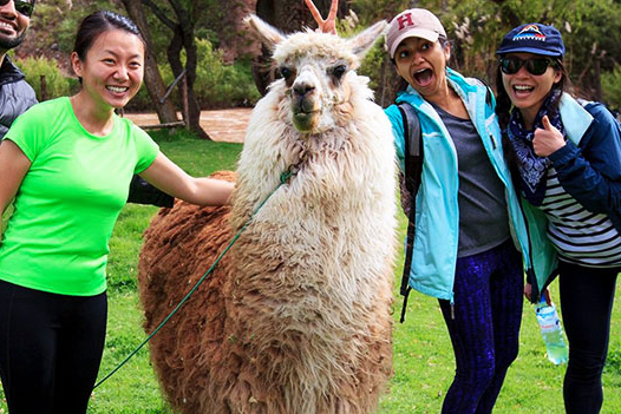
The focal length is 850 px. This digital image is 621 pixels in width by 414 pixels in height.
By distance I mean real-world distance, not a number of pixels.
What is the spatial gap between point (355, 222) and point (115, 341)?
305 cm

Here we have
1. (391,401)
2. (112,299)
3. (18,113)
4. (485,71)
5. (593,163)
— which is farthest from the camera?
(485,71)

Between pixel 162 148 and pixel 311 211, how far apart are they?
11.6 m

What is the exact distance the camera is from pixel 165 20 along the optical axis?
64.5ft

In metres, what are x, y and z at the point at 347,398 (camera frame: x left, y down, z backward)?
(-0.13, 0.70, -3.11)

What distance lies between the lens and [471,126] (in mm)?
3414

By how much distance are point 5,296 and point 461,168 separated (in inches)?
70.8

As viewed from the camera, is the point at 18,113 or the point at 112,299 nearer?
the point at 18,113

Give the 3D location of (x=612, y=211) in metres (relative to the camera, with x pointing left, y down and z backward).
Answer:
(-1.13, 0.02, -3.42)

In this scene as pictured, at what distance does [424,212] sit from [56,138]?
1412mm

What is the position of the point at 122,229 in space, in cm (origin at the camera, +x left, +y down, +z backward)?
(183, 22, -817)

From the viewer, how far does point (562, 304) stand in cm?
368

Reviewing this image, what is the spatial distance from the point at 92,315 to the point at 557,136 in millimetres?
1815

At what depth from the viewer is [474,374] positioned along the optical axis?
3404 mm

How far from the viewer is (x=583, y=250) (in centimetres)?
349

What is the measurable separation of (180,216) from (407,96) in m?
1.20

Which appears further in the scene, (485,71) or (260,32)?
(485,71)

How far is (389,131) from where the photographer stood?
3.15m

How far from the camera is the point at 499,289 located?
138 inches

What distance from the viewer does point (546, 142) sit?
3302 mm

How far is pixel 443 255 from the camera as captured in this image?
127 inches

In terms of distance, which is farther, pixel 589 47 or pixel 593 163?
pixel 589 47

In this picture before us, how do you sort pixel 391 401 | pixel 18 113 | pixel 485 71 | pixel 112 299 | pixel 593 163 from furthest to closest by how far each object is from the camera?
pixel 485 71
pixel 112 299
pixel 391 401
pixel 593 163
pixel 18 113
